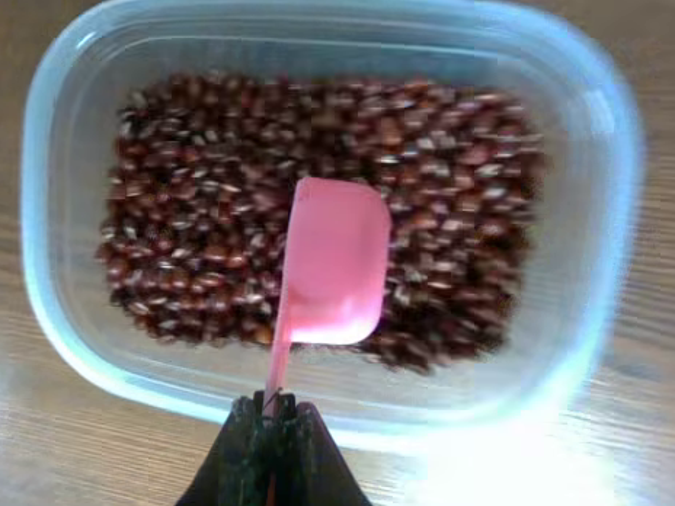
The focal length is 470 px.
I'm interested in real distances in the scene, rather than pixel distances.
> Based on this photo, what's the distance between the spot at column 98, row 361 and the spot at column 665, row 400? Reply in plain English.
Just about 0.210 metres.
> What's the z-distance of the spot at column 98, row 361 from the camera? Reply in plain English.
Close to 0.135 metres.
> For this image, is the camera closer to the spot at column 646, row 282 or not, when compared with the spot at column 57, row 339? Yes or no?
no
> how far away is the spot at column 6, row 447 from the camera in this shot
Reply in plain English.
0.226 metres.
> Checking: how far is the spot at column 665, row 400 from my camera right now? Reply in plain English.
Roughly 0.198 metres.
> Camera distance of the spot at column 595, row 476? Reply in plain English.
I'd estimate 0.204 metres.
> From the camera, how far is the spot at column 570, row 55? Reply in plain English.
It's 0.113 metres away.
